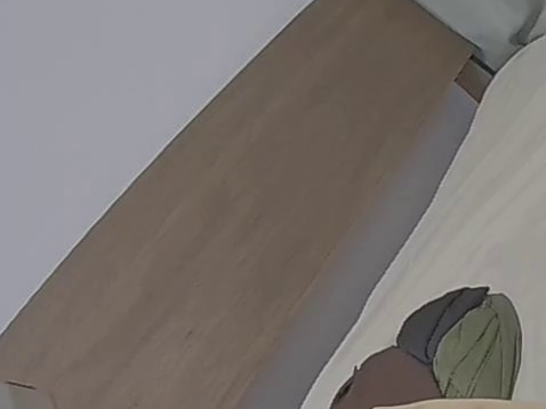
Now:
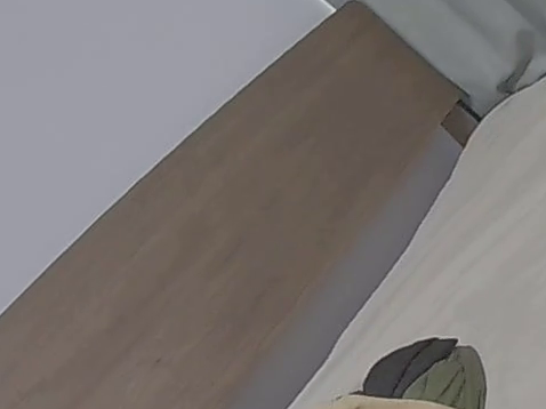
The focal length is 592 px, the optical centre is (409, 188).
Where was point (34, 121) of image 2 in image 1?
[50, 105]
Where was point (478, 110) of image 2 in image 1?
[491, 63]
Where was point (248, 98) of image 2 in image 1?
[261, 67]
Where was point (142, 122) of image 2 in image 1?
[157, 98]
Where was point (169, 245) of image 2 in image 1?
[193, 217]
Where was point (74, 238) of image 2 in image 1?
[98, 217]
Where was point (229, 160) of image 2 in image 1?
[246, 129]
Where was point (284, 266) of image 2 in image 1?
[309, 231]
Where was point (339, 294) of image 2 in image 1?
[366, 255]
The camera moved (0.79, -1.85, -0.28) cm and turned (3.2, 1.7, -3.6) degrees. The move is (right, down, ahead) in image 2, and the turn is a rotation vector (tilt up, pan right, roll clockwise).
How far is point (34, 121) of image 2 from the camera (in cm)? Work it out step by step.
Match in image 1: (50, 105)
Lens distortion: too large to triangulate
Depth by eye ~ 105.5 cm
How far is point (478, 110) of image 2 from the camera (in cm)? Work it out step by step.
Match in image 1: (491, 63)
Lens distortion: small
Corrected for the turn = (491, 63) rotated by (-3.2, -1.7, 3.6) degrees = (479, 102)
Disparity in y = 102 - 110 = -8 px, too small to triangulate
Depth by eye ~ 152.6 cm
